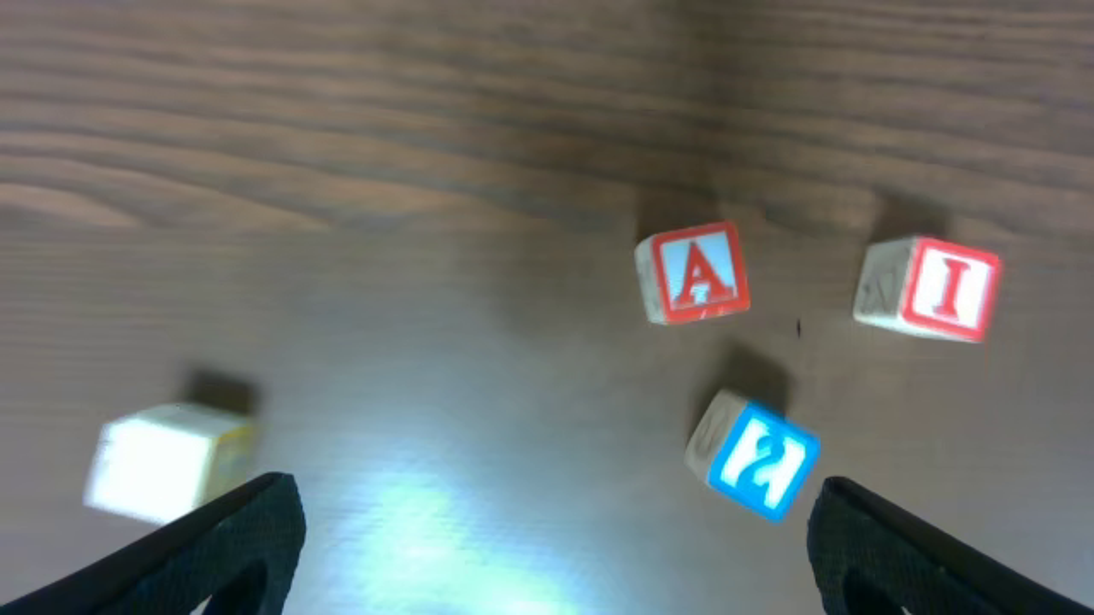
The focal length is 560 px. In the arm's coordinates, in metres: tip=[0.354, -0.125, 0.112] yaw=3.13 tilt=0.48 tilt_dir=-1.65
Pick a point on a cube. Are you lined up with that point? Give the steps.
Cube: at (689, 262)
Where the gripper would land: (537, 401)
Gap right in the picture ≈ 0.048 m
Gap up in the picture ≈ 0.051 m
Picture right, in the arm's axes = (cos(yaw), sin(yaw)) = (cos(3.13), sin(3.13)) = (-1.000, 0.012)
Picture up, in the arm's axes = (-sin(yaw), cos(yaw)) = (-0.012, -1.000)
Move = gap right × picture right + gap up × picture up = 0.048 × (-1.000, 0.012) + 0.051 × (-0.012, -1.000) = (-0.049, -0.050) m
New position = tip + move = (0.354, -0.125) + (-0.049, -0.050) = (0.305, -0.175) m
Distance to move = √((-0.049)² + (-0.050)²) = 0.070 m
Lined up (within 0.02 m)? 0.070 ≥ 0.02, so no
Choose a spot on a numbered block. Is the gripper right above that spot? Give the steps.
Numbered block: at (749, 455)
Where the gripper would land: (537, 401)
Gap right in the picture ≈ 0.070 m
Gap up in the picture ≈ -0.013 m
Picture right, in the arm's axes = (cos(yaw), sin(yaw)) = (cos(3.13), sin(3.13)) = (-1.000, 0.012)
Picture up, in the arm's axes = (-sin(yaw), cos(yaw)) = (-0.012, -1.000)
Move = gap right × picture right + gap up × picture up = 0.070 × (-1.000, 0.012) + (-0.013) × (-0.012, -1.000) = (-0.070, 0.014) m
New position = tip + move = (0.354, -0.125) + (-0.070, 0.014) = (0.284, -0.111) m
Distance to move = √((-0.070)² + 0.014²) = 0.071 m
Lined up (within 0.02 m)? 0.071 ≥ 0.02, so no
